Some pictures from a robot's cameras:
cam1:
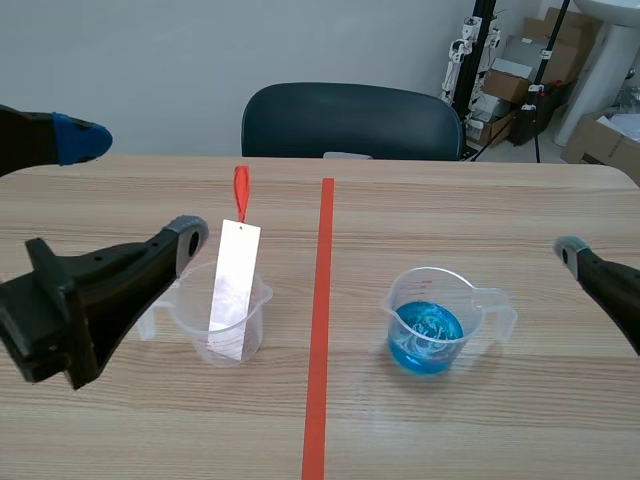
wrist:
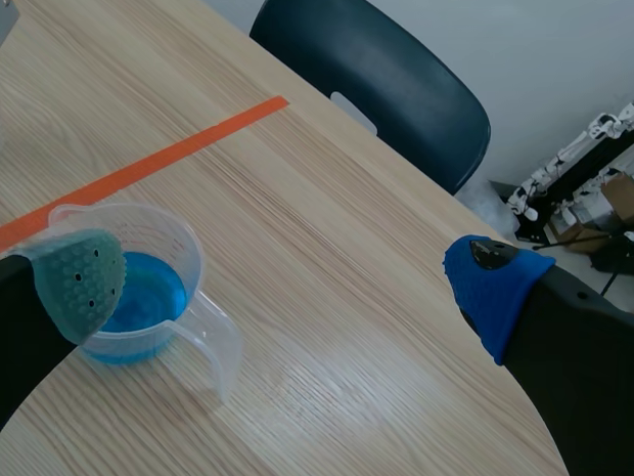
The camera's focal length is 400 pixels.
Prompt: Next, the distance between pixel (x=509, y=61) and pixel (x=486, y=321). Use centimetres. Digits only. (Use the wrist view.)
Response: 137.6

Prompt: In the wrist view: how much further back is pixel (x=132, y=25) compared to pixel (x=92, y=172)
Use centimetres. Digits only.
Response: 14.0

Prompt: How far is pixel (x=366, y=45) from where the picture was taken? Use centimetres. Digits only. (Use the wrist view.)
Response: 60.4

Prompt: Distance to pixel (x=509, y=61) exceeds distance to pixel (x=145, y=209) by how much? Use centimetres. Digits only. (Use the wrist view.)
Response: 95.3

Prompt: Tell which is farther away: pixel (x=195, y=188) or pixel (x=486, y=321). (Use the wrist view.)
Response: pixel (x=195, y=188)

